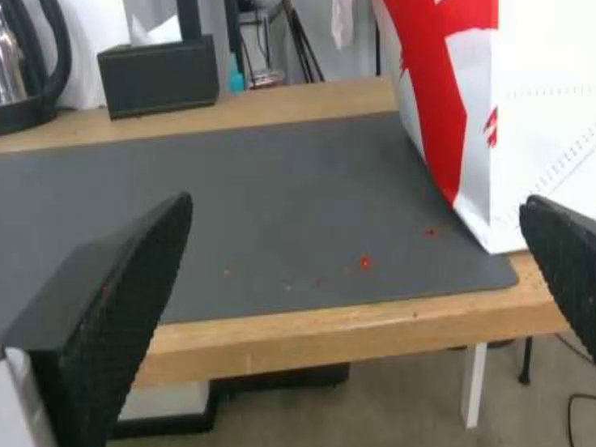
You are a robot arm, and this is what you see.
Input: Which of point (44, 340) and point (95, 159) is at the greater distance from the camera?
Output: point (95, 159)
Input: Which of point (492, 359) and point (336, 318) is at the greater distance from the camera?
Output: point (492, 359)
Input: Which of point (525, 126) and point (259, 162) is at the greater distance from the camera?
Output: point (259, 162)
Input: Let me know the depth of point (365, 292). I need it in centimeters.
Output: 27.6 cm
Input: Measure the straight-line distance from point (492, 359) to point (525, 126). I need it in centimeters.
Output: 124.4 cm
